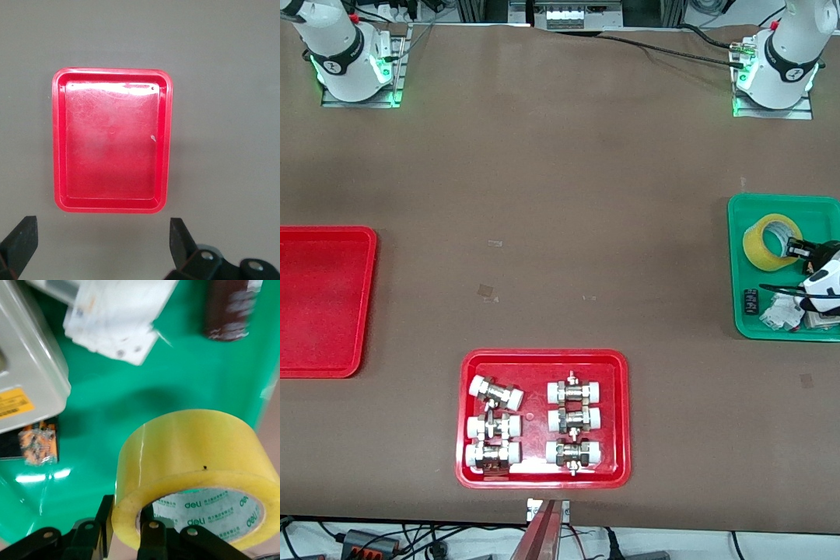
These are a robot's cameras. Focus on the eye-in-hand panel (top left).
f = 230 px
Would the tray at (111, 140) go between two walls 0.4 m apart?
Yes.

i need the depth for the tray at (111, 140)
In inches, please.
21.3 in.

